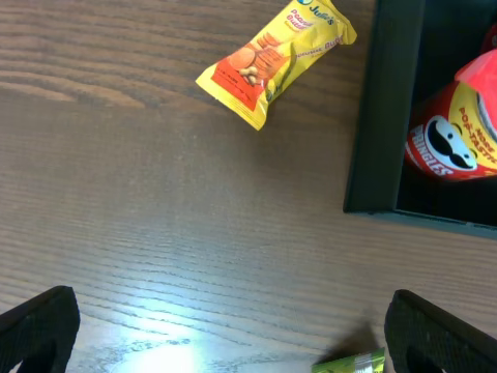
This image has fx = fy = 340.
**What is the fingertip distance to the yellow packet?**
7.6 in.

